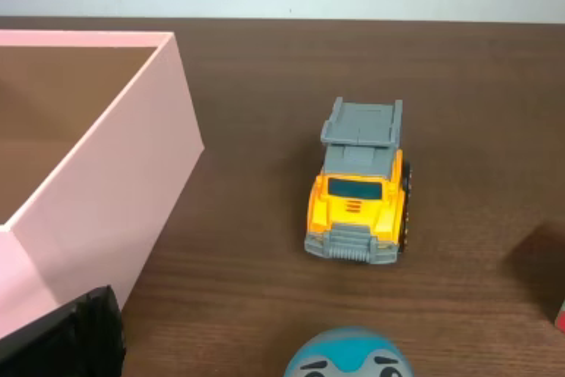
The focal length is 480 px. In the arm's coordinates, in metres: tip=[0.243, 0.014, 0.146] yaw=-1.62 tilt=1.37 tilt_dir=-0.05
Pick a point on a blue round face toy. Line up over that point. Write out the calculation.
Blue round face toy: at (347, 368)
Where the gripper would land: below the image
Gap right in the image ~ -0.003 m
Gap up in the image ~ 0.041 m
Image right, in the arm's axes = (cos(yaw), sin(yaw)) = (cos(-1.62), sin(-1.62)) = (-0.049, -0.999)
Image up, in the arm's axes = (-sin(yaw), cos(yaw)) = (0.999, -0.049)
Move = gap right * image right + gap up * image up = -0.003 * (-0.049, -0.999) + 0.041 * (0.999, -0.049) = (0.041, 0.001) m
New position = tip + move = (0.243, 0.014) + (0.041, 0.001) = (0.284, 0.015) m
Distance to move = sqrt(0.041**2 + 0.001**2) = 0.041 m
Lined up before moving (within 0.02 m)? 0.041 >= 0.02, so no
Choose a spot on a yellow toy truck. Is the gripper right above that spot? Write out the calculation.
Yellow toy truck: at (357, 213)
Where the gripper would land: below the image
Gap right in the image ~ 0.001 m
Gap up in the image ~ 0.140 m
Image right, in the arm's axes = (cos(yaw), sin(yaw)) = (cos(-1.62), sin(-1.62)) = (-0.049, -0.999)
Image up, in the arm's axes = (-sin(yaw), cos(yaw)) = (0.999, -0.049)
Move = gap right * image right + gap up * image up = 0.001 * (-0.049, -0.999) + 0.140 * (0.999, -0.049) = (0.140, -0.008) m
New position = tip + move = (0.243, 0.014) + (0.140, -0.008) = (0.383, 0.006) m
Distance to move = sqrt(0.140**2 + (-0.008)**2) = 0.140 m
Lined up (within 0.02 m)? 0.140 >= 0.02, so no
